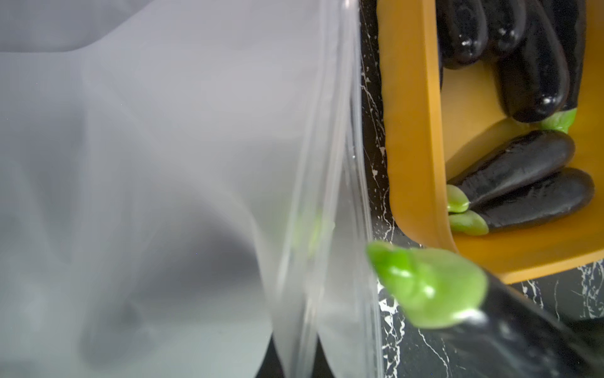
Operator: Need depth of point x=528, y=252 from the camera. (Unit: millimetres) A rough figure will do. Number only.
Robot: 164
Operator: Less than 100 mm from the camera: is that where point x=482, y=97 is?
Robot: Nope
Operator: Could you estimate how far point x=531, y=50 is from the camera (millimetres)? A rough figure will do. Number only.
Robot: 191
